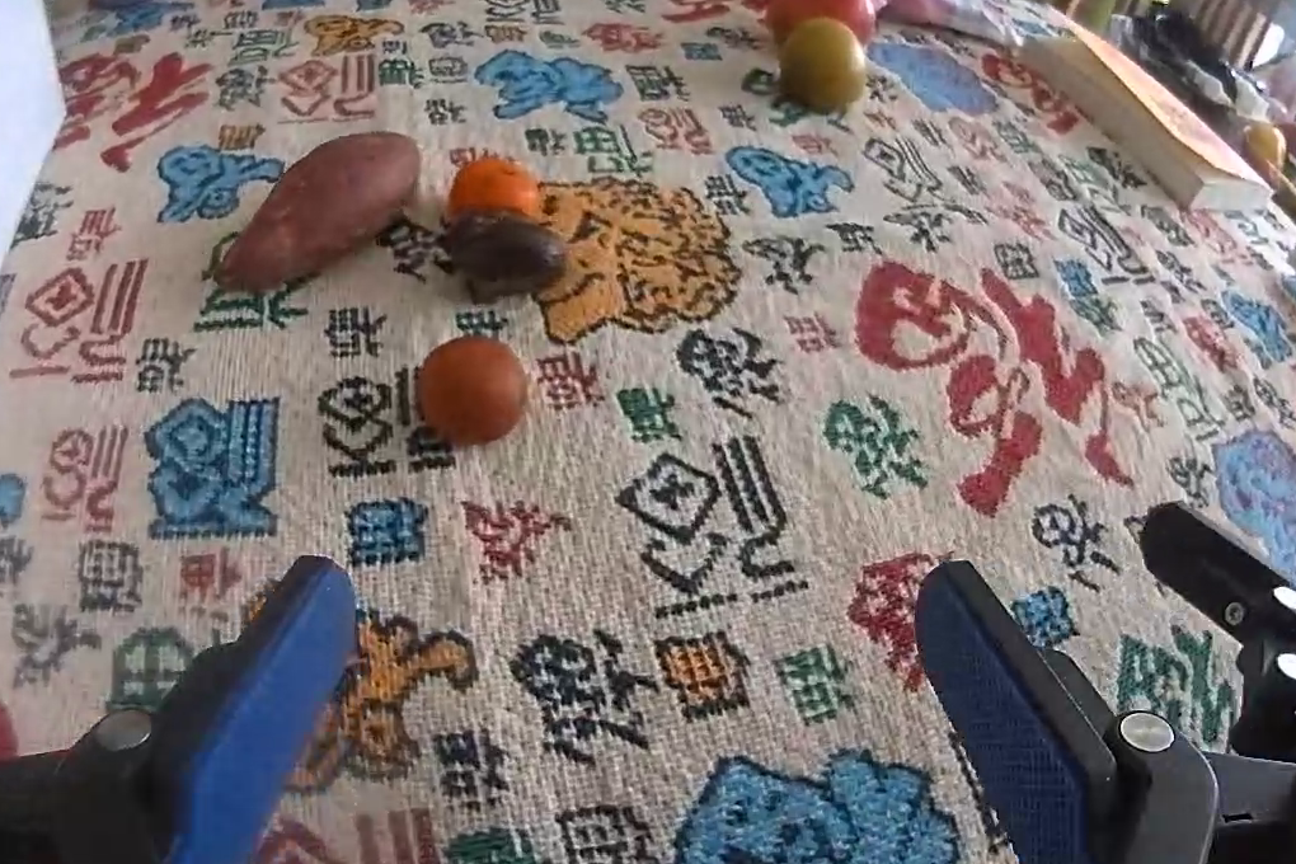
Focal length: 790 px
the dark wrinkled fruit @ (508, 254) span	4.0 centimeters
the dark wrinkled fruit @ (508, 254) width	2.8 centimeters
measured depth of the dark wrinkled fruit @ (508, 254)	25.4 centimeters
